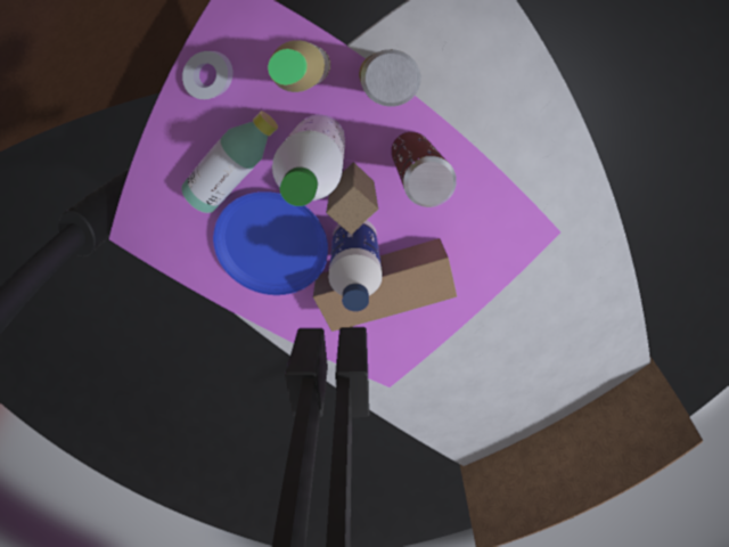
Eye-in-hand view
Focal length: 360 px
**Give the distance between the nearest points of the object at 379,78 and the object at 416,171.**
2.2 in

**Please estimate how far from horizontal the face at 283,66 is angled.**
0°

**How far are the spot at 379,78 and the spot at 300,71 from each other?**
2.8 in

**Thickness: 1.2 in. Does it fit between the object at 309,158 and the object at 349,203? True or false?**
false

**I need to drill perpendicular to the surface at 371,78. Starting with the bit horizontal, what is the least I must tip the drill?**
88°

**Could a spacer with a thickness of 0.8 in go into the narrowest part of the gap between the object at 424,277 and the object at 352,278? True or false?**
false

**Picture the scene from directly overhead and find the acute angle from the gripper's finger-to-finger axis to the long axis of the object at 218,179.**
39°

